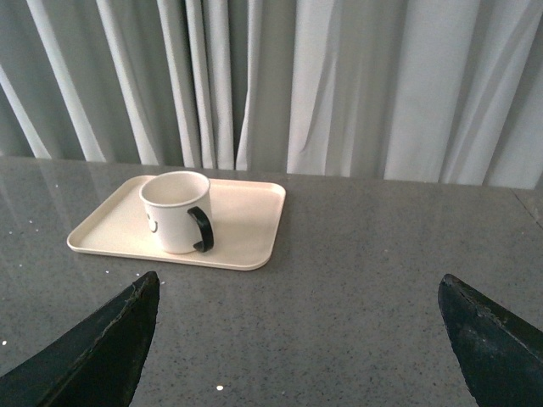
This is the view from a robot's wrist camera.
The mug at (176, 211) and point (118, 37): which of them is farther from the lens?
Point (118, 37)
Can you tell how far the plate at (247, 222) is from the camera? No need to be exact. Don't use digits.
Fifty-four centimetres
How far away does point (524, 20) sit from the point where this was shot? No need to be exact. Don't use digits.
Forty-five centimetres
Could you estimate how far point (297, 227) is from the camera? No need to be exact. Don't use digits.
Fifty-three centimetres
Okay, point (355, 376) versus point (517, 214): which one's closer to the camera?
Point (355, 376)
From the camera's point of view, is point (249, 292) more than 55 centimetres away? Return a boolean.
False
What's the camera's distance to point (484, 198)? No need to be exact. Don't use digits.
Fifty-nine centimetres
